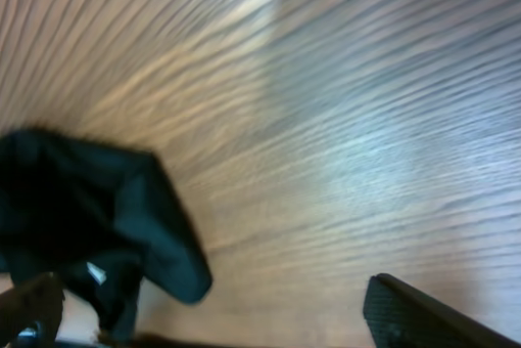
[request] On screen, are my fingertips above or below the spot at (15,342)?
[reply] above
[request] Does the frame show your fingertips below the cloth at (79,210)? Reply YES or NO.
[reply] YES
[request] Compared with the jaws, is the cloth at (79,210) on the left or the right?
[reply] left
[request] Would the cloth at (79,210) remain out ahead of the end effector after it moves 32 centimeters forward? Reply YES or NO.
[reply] NO
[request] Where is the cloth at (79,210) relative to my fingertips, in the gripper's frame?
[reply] 13.1 centimeters to the left / 9.8 centimeters down / 20.1 centimeters forward
